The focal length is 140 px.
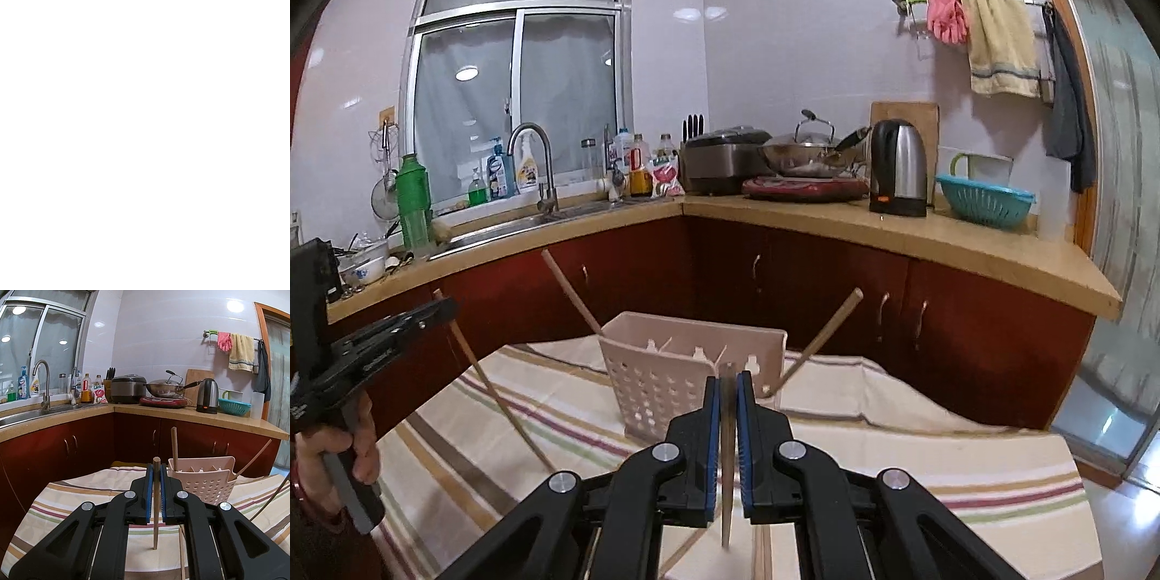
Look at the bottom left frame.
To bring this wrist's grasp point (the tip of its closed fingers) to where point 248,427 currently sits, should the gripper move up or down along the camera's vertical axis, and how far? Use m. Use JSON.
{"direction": "up", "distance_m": 0.072}

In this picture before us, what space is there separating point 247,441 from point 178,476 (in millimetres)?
562

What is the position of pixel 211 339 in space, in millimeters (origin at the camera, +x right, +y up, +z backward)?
(588, 873, -923)

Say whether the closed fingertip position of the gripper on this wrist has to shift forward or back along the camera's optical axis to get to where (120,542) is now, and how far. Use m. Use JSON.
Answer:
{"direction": "back", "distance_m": 0.089}

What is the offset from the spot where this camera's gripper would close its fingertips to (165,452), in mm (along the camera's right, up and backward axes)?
(111, -72, -698)

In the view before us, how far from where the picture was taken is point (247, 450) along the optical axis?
583 millimetres

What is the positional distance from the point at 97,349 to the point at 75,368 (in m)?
0.510

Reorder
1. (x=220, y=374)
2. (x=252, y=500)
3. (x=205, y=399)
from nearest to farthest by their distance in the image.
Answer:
(x=252, y=500)
(x=205, y=399)
(x=220, y=374)

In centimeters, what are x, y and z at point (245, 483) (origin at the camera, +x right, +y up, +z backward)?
(37.6, -18.8, -39.7)

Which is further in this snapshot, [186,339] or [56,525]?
[186,339]

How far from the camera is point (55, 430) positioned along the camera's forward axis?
0.558 meters

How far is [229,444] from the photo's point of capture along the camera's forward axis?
0.628m

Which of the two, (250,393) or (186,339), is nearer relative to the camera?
(250,393)

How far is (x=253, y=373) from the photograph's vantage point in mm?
816

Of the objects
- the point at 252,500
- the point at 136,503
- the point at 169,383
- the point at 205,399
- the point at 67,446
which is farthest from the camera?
the point at 169,383

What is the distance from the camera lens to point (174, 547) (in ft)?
0.698

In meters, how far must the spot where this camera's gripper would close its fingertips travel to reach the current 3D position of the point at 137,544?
0.222

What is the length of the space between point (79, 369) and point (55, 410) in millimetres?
727

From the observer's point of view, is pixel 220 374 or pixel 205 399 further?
pixel 220 374

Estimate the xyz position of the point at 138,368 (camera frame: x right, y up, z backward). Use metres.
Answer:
(-0.085, 0.720, -1.379)

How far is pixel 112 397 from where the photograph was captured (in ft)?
3.474

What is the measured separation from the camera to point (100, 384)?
115.0 cm

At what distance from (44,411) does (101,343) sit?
1.083 m

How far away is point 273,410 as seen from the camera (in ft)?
3.190

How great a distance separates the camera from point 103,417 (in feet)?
2.816

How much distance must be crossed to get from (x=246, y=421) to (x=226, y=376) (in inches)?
22.74

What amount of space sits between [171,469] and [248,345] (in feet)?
4.078
